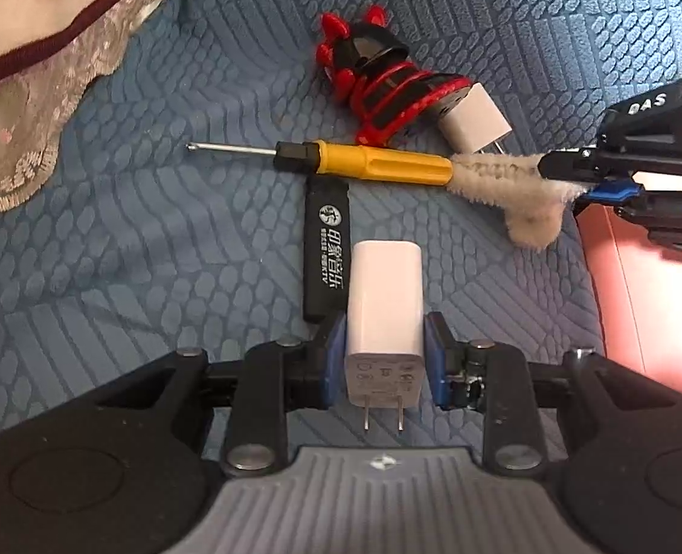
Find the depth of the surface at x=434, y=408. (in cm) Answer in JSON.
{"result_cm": 21.2}
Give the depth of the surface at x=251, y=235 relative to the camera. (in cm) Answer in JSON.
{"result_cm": 21.7}
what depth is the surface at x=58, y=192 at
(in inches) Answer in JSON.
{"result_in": 7.0}
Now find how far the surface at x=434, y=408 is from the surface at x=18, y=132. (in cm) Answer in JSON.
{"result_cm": 23.0}
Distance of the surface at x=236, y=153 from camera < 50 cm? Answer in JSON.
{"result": true}
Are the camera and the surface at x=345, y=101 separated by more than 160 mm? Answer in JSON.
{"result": true}
